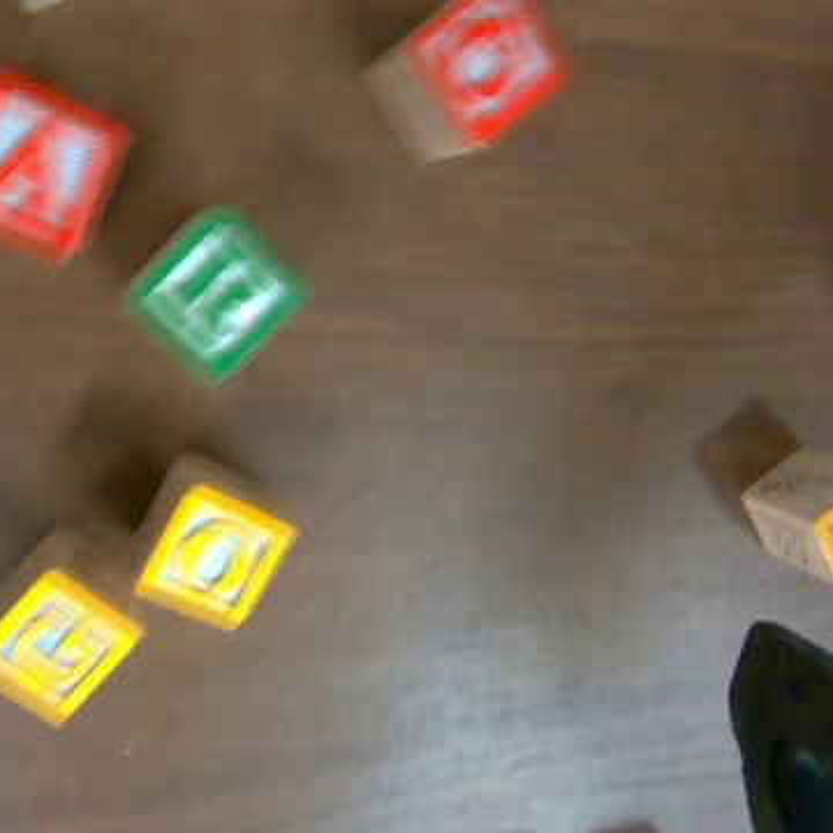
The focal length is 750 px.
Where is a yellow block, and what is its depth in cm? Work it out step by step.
Location: (61, 639)
Edges: (13, 697), (96, 597)
Apparent size = sqrt((96 - 13)**2 + (697 - 597)**2) = 130 px
Actual size ~ 3.3 cm
Depth = focal length * actual size / apparent size = 750 * 3.3 / 130 = 19.0 cm
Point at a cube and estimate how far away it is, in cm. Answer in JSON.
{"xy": [477, 68], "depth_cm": 18.3}
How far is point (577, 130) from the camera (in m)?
0.227
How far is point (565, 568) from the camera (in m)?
0.261
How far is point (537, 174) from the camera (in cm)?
22.7
